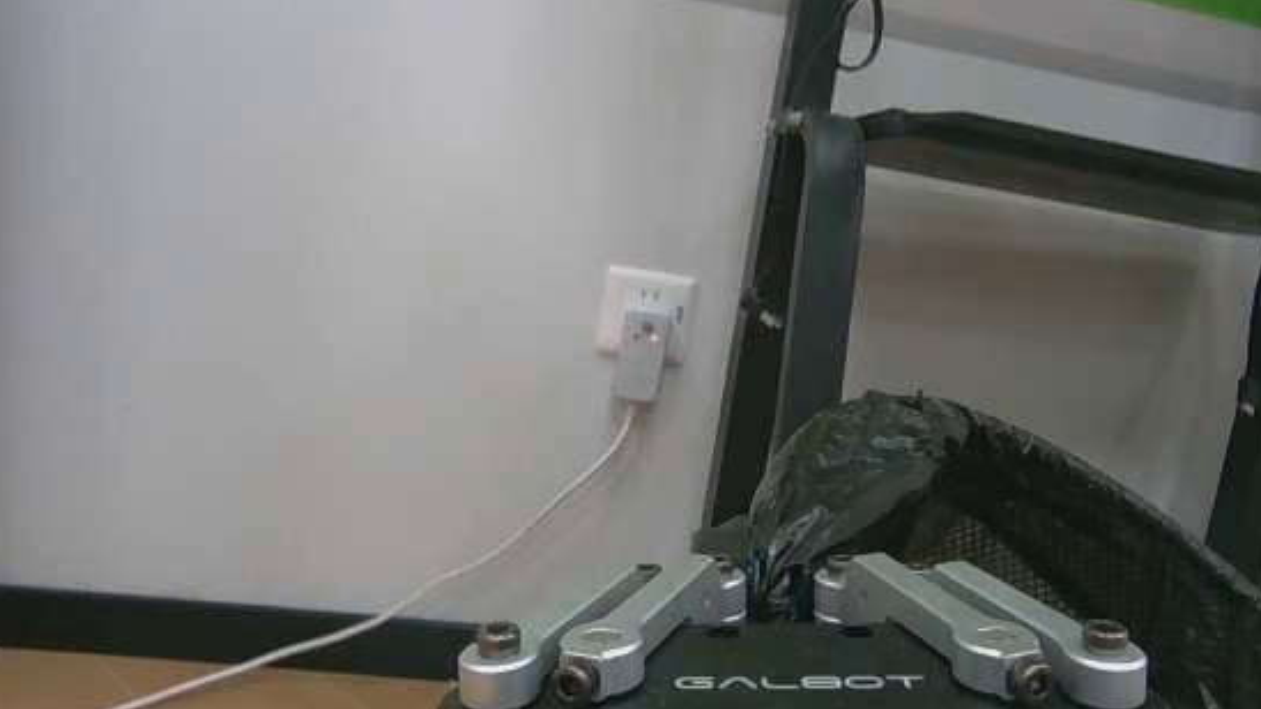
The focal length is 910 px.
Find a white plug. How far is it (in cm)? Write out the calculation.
Location: (645, 330)
Endpoints: (632, 401), (649, 311)
Size in pixels = sqrt((649 - 632)^2 + (401 - 311)^2) = 92 px
Actual size ≈ 8.7 cm
Depth = focal length * actual size / size in pixels = 910 * 8.7 / 92 = 86.1 cm
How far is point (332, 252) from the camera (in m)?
0.832
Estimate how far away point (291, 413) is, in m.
0.850
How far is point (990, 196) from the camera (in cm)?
90.9
